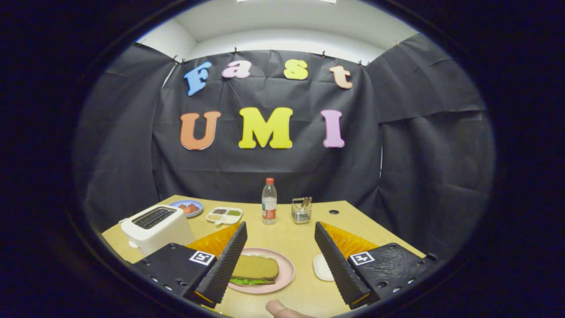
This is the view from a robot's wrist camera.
Input: Estimate how far the wooden table near 291,238 lies from the white divided dish near 225,215 in the physical scene. Reply in plain English.
Output: The white divided dish near 225,215 and the wooden table near 291,238 are 32.8 centimetres apart.
Input: In terms of distance to the camera, which is greater: the wooden table near 291,238 or the plastic bottle near 269,202? Reply in plain English.
Output: As for the wooden table near 291,238 and the plastic bottle near 269,202, the farther away is the plastic bottle.
Input: Which one is farther, camera-wise: the white divided dish near 225,215 or the point at 280,82? Reply in plain English.
Output: Given the white divided dish near 225,215 and the point at 280,82, the farther one from the lens is the point at 280,82.
Input: what's the real distance the point at 290,133 to the plastic bottle near 269,202
Reply in plain English.
Output: The point at 290,133 and the plastic bottle near 269,202 are 55.1 centimetres apart.
Input: From where this photo was taken, how far away is the point at 286,211? Reply in plain English.
Output: The point at 286,211 lies at roughly 71.6 centimetres from the camera.
Input: Does the camera see the point at 217,120 from a shorter distance than the point at 246,221?
Output: no
Input: How far is the point at 193,237 to the point at 382,204? Reply in plain English.
Output: The Euclidean distance from the point at 193,237 to the point at 382,204 measures 119.4 centimetres.
Input: Tell me the distance from the viewpoint to the point at 193,237. Reply in plain English.
Output: The range from the camera to the point at 193,237 is 30.2 centimetres.
